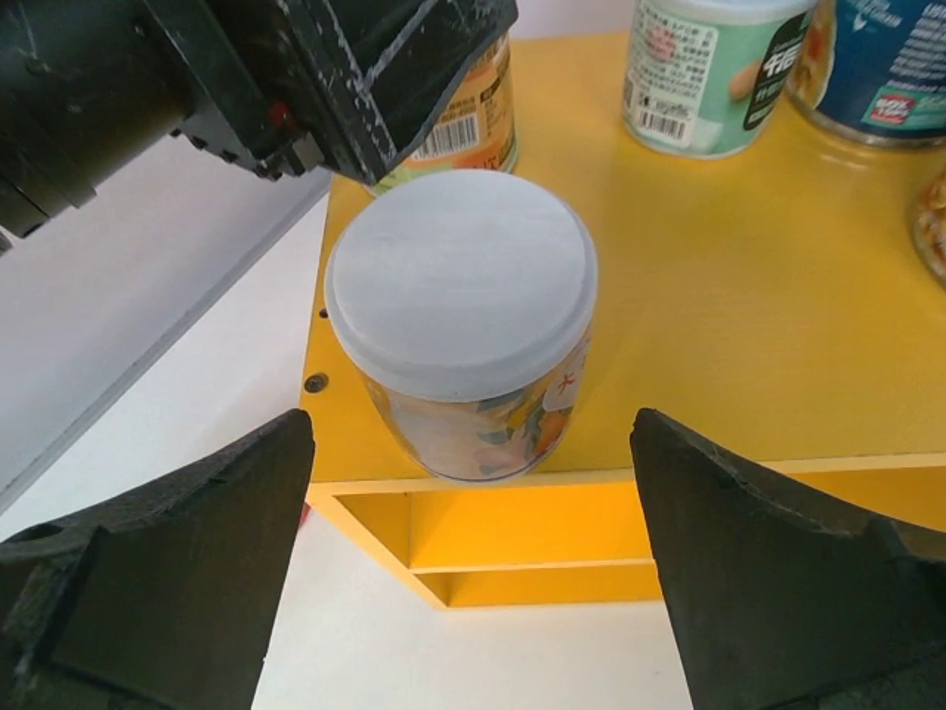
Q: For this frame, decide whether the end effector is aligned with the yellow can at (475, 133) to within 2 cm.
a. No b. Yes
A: b
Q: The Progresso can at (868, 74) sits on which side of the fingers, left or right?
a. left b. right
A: b
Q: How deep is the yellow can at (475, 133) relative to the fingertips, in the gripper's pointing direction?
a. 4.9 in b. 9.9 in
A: a
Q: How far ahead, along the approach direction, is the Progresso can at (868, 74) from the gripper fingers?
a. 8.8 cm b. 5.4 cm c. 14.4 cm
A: c
